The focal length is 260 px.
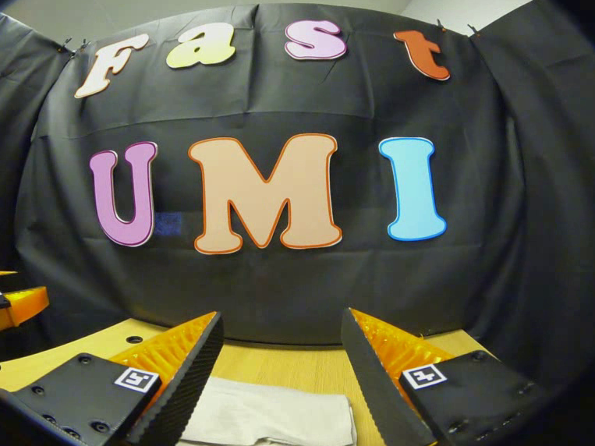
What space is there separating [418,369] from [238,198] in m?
0.56

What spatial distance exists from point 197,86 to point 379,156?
545 millimetres

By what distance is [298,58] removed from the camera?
546 millimetres

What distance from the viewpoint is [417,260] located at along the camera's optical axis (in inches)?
22.51

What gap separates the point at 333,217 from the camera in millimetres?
582

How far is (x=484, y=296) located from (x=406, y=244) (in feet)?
1.18

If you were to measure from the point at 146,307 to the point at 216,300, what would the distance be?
26.5cm

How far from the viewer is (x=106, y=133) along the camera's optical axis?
589 mm

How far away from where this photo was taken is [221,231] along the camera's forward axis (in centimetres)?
58.6

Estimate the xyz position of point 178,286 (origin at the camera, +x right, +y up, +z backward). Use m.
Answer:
(-0.338, -0.212, -0.637)

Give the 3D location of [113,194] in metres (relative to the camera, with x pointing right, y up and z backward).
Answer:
(-0.561, 0.091, -0.608)

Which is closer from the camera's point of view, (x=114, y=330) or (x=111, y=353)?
(x=111, y=353)

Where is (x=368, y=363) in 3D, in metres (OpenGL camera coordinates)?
(0.035, -0.076, -0.098)

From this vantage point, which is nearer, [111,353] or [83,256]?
[111,353]

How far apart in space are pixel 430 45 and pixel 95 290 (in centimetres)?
151.2

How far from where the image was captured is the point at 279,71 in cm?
55.1

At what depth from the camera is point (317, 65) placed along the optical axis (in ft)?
1.79

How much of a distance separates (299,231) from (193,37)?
2.590 feet

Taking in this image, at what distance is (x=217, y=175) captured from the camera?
0.58 m

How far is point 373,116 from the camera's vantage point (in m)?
0.55
